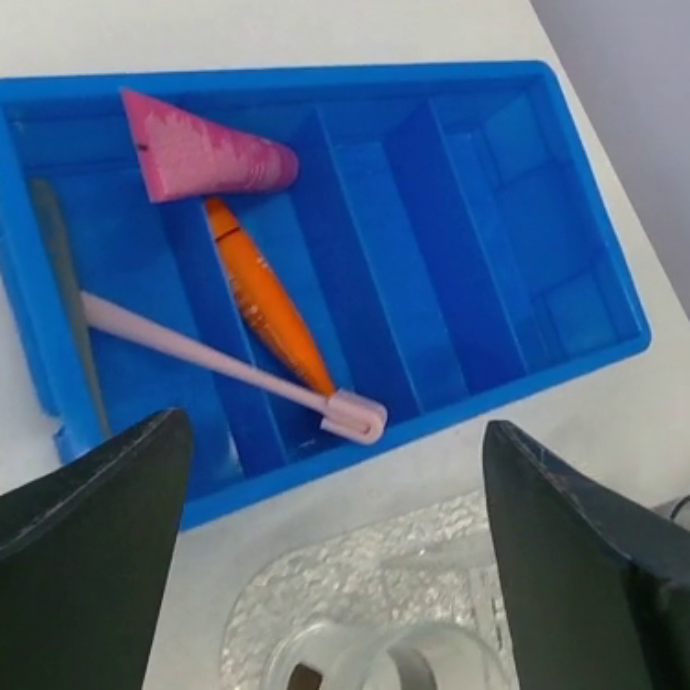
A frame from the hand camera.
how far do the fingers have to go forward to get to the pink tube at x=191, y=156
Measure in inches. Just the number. 7.2
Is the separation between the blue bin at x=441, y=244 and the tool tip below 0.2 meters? No
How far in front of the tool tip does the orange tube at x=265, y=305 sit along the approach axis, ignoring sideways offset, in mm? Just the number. 179
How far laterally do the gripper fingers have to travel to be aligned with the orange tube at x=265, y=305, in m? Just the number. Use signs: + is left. +0.047
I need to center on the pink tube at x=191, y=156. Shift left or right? left
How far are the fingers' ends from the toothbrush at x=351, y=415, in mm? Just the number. 178
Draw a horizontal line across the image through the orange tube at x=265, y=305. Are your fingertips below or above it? Below
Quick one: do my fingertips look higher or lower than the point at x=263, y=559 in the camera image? Higher
